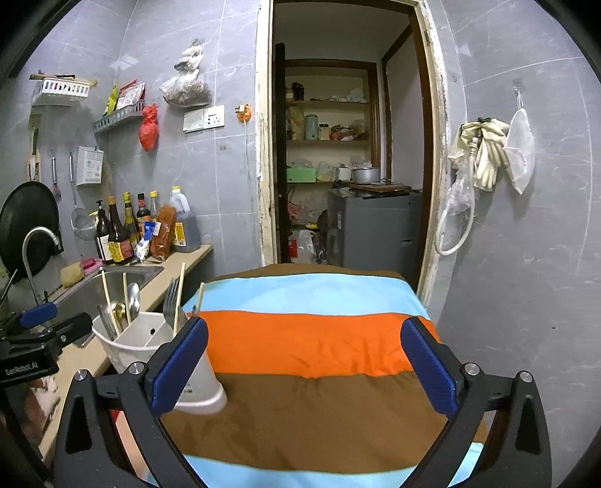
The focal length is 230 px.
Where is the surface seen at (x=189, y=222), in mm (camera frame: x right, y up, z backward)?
(-419, 116, -780)

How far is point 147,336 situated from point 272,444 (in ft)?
0.755

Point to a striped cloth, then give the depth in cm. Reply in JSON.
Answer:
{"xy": [319, 338], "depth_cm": 38.8}

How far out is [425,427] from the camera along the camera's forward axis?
0.659ft

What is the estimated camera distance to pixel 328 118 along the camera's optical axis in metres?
1.893

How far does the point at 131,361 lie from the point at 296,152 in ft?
6.927

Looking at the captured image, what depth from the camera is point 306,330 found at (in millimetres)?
407

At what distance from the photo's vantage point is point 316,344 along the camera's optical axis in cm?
37.5

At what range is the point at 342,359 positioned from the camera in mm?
342

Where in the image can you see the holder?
(150, 349)

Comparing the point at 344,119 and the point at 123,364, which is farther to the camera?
the point at 344,119

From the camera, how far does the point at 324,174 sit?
2005 millimetres

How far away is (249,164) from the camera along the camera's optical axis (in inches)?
31.00

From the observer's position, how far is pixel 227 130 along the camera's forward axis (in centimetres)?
73.3

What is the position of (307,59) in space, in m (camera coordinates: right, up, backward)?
(0.048, 1.760, -1.543)

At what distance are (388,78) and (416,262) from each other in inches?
62.84

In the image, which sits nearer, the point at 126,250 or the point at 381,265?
the point at 126,250

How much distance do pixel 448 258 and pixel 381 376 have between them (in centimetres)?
81.4

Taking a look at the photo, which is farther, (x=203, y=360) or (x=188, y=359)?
(x=203, y=360)

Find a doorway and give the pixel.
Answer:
[346,169]
